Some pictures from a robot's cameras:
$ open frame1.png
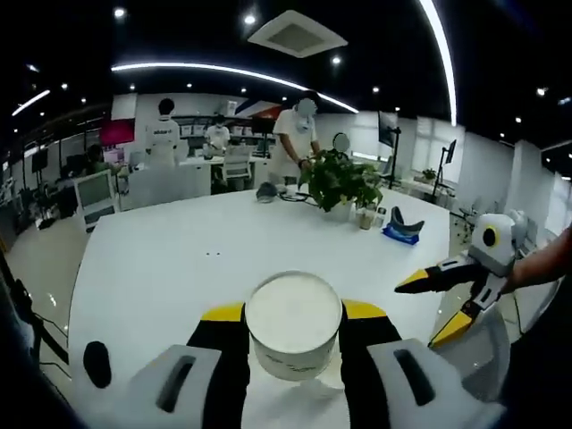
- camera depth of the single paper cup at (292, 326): 3.2 inches
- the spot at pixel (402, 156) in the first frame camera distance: 185.1 inches
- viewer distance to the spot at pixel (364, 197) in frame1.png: 30.5 inches
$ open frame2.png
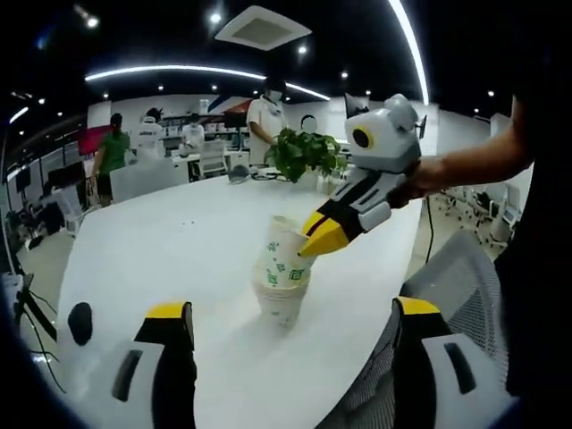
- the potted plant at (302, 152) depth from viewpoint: 31.6 inches
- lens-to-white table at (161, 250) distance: 16.2 inches
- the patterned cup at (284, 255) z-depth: 7.8 inches
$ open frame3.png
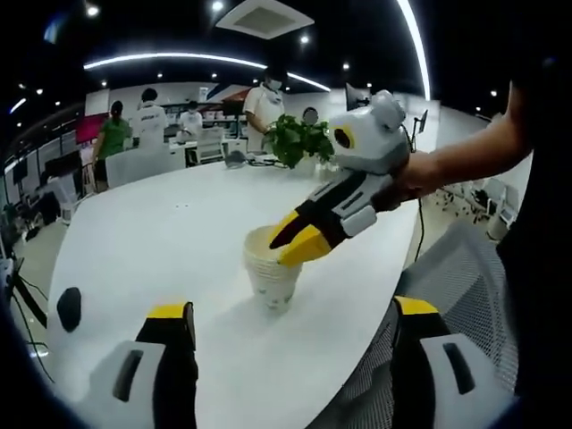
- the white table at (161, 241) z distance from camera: 14.5 inches
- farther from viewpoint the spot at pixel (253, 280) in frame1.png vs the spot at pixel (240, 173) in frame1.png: the spot at pixel (240, 173) in frame1.png
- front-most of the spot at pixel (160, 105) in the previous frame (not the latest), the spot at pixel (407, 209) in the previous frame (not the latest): the spot at pixel (407, 209) in the previous frame (not the latest)
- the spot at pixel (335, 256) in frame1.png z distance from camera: 23.4 inches
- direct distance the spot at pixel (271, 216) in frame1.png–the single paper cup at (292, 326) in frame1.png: 30.7 inches
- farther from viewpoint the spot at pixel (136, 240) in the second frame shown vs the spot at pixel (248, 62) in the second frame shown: the spot at pixel (248, 62) in the second frame shown
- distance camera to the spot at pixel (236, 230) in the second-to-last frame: 21.3 inches
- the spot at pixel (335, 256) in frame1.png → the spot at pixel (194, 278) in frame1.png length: 17.0 inches
